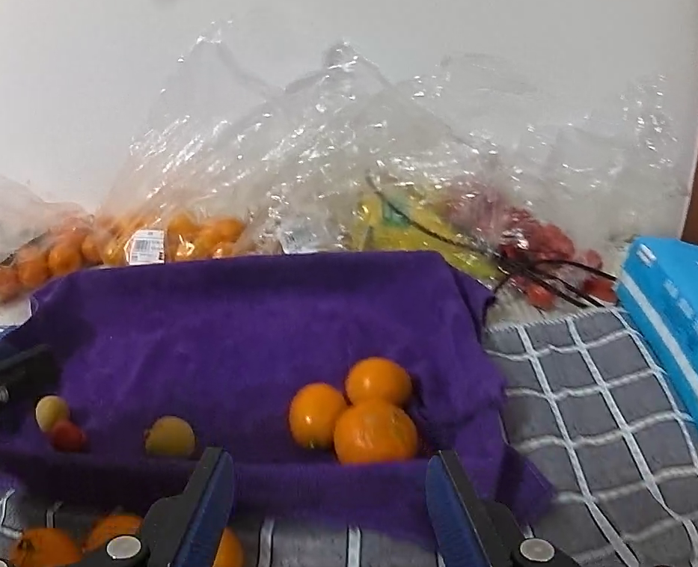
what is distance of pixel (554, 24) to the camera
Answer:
39.7cm
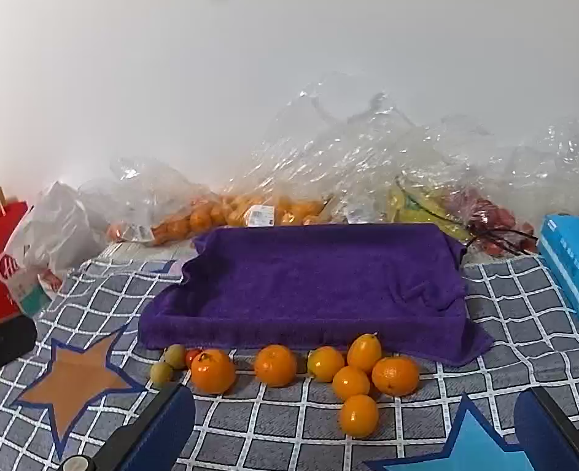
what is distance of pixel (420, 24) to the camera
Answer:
51.5cm
